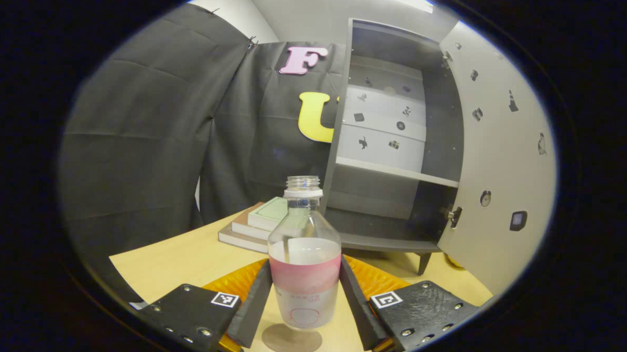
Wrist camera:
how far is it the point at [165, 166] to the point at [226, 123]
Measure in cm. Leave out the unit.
48.6
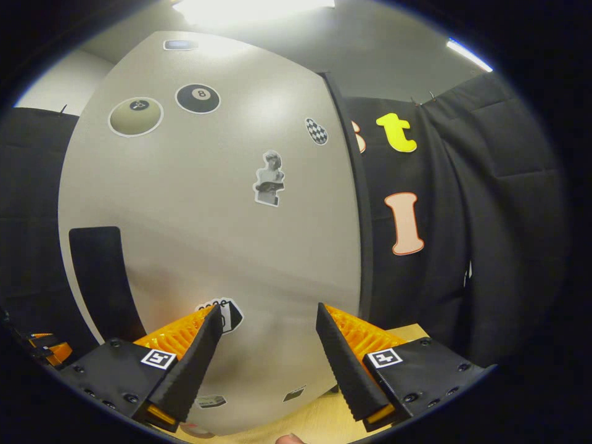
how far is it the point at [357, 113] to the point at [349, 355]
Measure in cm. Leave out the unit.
112.0
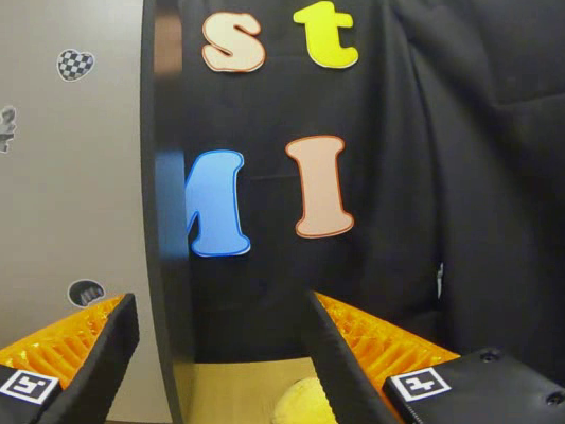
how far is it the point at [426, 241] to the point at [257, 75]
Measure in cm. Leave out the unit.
77.1
